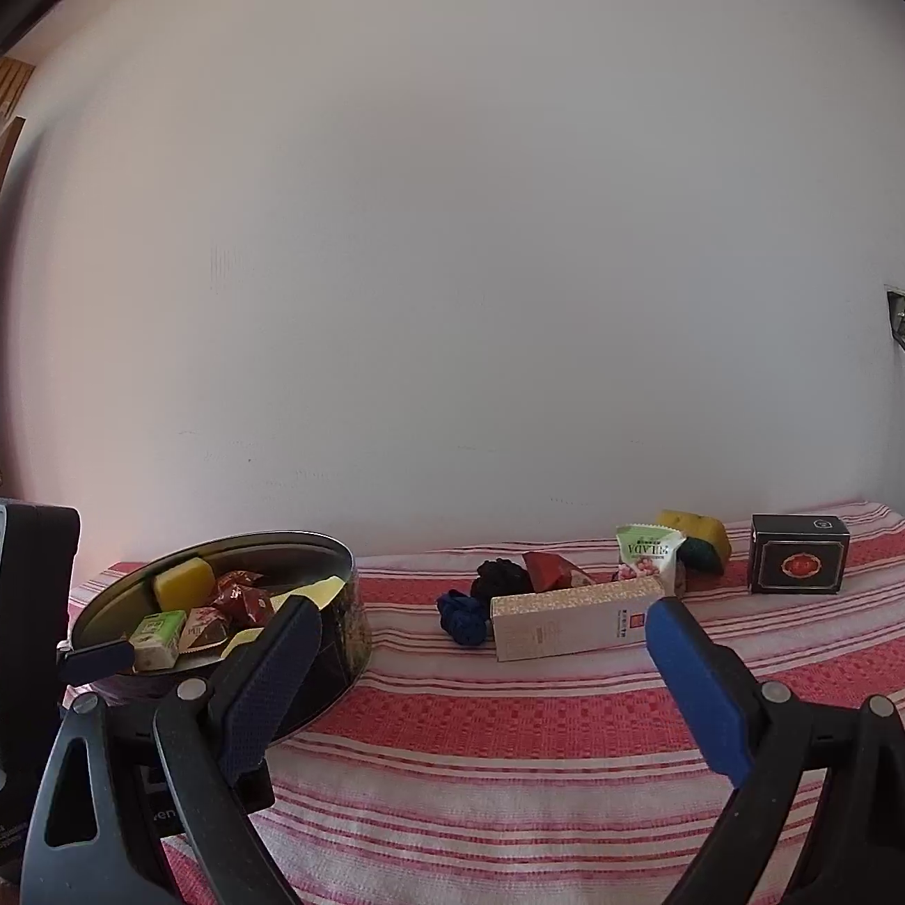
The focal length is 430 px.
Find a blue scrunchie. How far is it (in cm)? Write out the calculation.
Location: (463, 620)
Edges: (453, 639), (471, 596)
Size in the image = √((471 - 453)² + (639 - 596)²) = 47 px
Physical size ≈ 3.5 cm
Distance from the camera = focal length · physical size / size in the image = 430 · 3.5 / 47 = 32.0 cm
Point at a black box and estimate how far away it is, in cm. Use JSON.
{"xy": [799, 554], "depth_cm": 27.4}
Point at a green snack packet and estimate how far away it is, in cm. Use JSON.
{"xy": [649, 548], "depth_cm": 29.7}
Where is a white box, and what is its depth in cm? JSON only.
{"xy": [594, 617], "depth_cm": 27.3}
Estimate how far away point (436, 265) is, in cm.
41.4
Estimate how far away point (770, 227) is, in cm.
37.1
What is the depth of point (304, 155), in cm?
38.0
